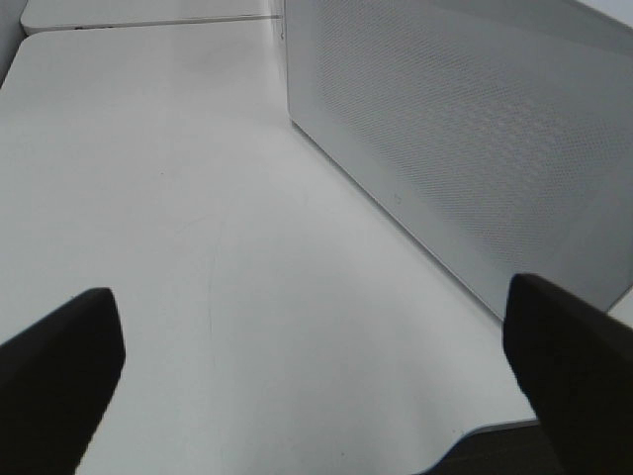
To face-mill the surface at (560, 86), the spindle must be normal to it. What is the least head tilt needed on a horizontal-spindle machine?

1 deg

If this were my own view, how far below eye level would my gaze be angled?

53 deg

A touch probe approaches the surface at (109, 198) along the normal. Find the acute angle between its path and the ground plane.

90 deg

